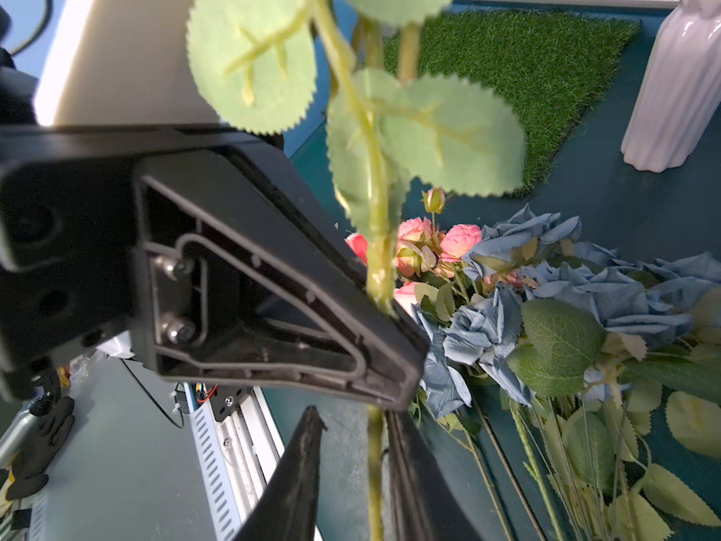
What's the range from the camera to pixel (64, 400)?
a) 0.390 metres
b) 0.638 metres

b

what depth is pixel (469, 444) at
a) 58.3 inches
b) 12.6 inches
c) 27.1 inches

b

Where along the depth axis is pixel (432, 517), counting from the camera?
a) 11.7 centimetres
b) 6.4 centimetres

b

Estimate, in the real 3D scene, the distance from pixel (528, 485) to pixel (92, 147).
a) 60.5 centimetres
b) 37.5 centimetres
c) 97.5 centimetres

b

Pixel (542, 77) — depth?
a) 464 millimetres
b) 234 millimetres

a

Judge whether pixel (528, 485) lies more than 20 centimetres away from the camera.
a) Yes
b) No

a

